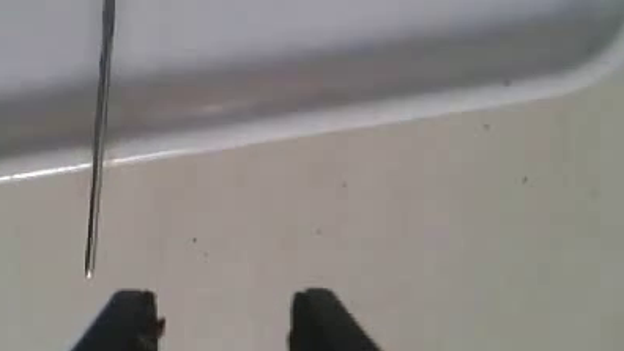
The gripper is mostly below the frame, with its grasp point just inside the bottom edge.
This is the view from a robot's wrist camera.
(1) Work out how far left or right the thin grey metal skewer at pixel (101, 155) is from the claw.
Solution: left 3.0cm
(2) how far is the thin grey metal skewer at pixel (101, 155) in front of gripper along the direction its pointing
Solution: 8.2cm
